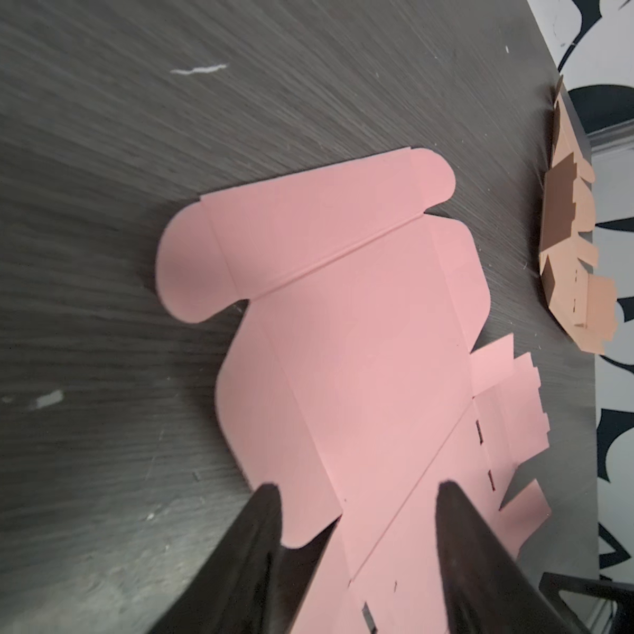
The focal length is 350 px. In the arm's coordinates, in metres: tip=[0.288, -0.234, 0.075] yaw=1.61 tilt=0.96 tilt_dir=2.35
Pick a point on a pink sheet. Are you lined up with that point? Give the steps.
Pink sheet: pixel (351, 379)
Going straight down, the gripper lands at: (236, 459)
Offset right in the image ≈ 0.060 m
Offset up in the image ≈ 0.025 m
Image right, in the arm's axes = (cos(yaw), sin(yaw)) = (cos(1.61), sin(1.61)) = (-0.039, 0.999)
Image up, in the arm's axes = (-sin(yaw), cos(yaw)) = (-0.999, -0.039)
Move = offset right × image right + offset up × image up = 0.060 × (-0.039, 0.999) + 0.025 × (-0.999, -0.039) = (-0.027, 0.059) m
New position = tip + move = (0.288, -0.234) + (-0.027, 0.059) = (0.261, -0.175) m
Distance to move = √((-0.027)² + 0.059²) = 0.065 m
Lined up (within 0.02 m)? 0.065 ≥ 0.02, so no
